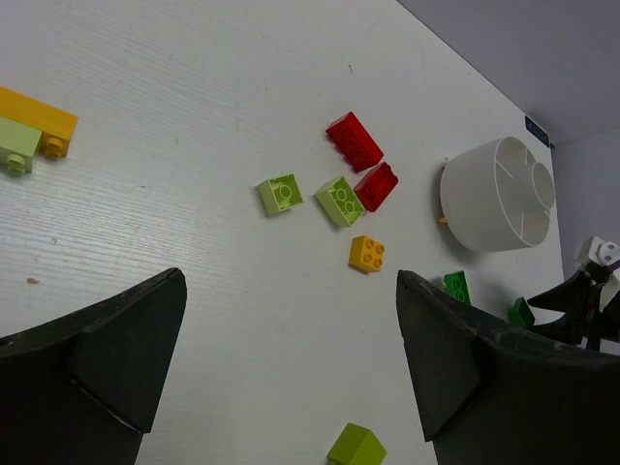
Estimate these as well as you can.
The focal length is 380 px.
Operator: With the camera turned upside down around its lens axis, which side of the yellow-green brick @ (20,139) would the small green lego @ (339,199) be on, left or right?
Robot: left
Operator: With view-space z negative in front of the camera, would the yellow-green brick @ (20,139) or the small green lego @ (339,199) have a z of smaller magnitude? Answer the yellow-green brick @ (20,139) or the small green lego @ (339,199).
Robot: the yellow-green brick
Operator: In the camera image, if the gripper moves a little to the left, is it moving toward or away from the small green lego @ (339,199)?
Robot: away from
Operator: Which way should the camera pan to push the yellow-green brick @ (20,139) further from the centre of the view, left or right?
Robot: right
